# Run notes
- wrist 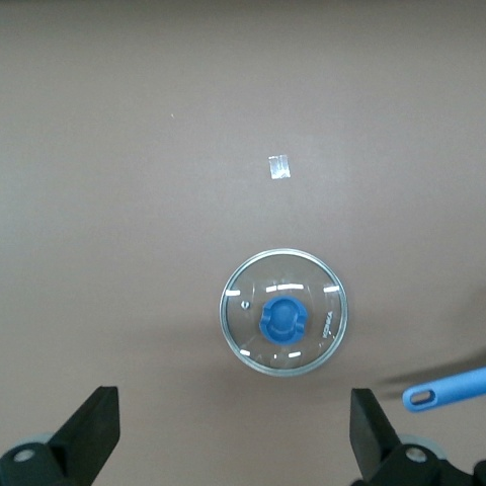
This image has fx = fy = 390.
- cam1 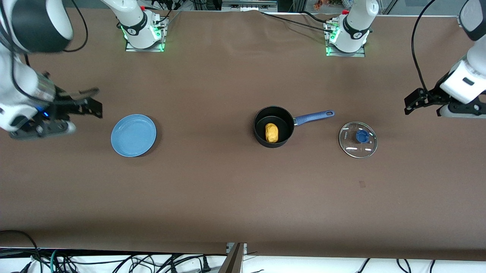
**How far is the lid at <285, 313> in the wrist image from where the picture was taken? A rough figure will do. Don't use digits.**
Four hundred eighty-six millimetres.

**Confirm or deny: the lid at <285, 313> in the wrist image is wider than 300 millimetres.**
Nope.

